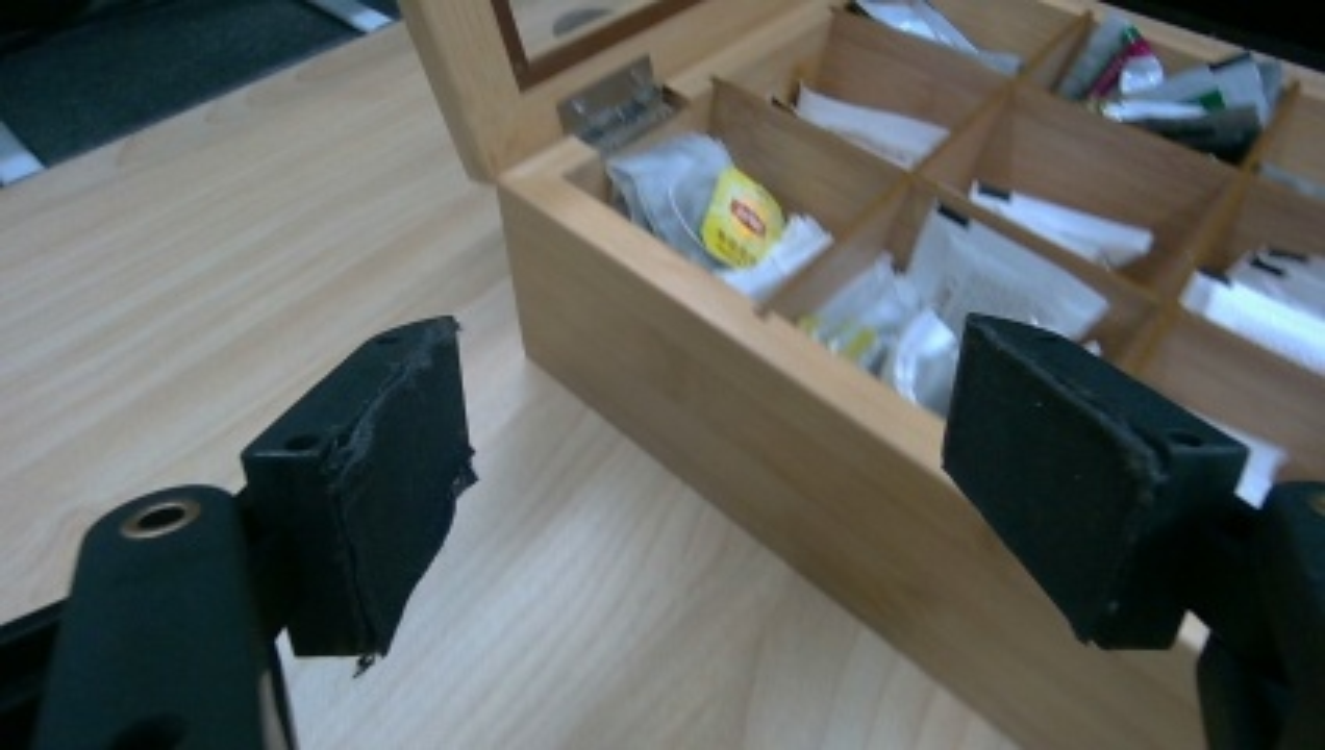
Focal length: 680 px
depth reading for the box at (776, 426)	0.16 meters
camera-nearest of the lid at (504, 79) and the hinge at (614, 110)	the lid
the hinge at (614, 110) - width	0.02 meters
